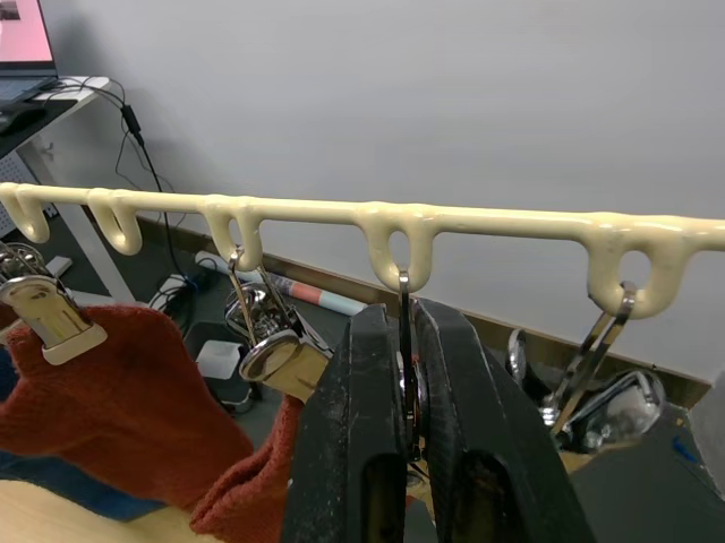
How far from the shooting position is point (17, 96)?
0.921 m

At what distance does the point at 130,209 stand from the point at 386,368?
11.3 centimetres

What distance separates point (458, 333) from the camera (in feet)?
0.262

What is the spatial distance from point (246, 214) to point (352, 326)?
1.78 inches

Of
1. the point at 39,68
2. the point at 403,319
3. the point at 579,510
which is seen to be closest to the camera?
the point at 579,510

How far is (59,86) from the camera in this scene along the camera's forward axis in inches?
37.62

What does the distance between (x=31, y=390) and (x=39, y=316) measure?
4.9 cm

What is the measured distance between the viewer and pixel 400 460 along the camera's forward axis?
5.9cm

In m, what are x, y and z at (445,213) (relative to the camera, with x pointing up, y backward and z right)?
(0.012, -0.097, 0.018)

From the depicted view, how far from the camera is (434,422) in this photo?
0.070 metres

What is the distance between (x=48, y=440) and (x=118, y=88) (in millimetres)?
1057

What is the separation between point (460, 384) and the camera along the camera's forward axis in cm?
6.8

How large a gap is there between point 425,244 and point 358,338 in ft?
0.101

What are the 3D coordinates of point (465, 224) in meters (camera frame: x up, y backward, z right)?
(0.010, -0.096, 0.022)

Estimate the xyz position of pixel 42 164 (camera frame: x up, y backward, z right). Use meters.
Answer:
(0.220, -0.913, -0.675)

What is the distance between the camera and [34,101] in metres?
0.917

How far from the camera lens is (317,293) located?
4.008 ft

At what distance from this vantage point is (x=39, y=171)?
920 mm

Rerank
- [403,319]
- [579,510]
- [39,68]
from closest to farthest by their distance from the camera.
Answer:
[579,510] < [403,319] < [39,68]

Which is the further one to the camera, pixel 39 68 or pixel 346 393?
pixel 39 68

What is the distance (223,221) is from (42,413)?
13.9cm

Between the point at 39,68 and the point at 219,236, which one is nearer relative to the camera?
the point at 219,236
